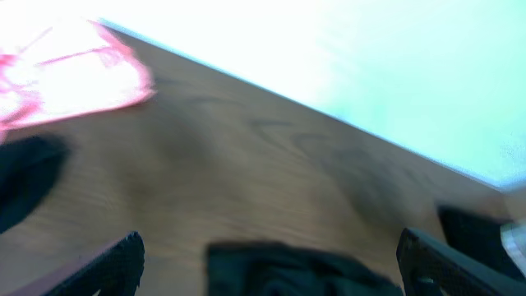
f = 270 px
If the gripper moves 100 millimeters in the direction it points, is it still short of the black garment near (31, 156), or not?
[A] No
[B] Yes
[B] Yes
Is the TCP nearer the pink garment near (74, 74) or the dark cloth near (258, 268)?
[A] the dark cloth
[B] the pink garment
[A] the dark cloth
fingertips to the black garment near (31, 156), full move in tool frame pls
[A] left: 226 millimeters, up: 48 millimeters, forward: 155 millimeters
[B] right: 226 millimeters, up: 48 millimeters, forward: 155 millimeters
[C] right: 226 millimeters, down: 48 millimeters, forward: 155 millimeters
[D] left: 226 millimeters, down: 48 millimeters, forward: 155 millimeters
[D] left: 226 millimeters, down: 48 millimeters, forward: 155 millimeters
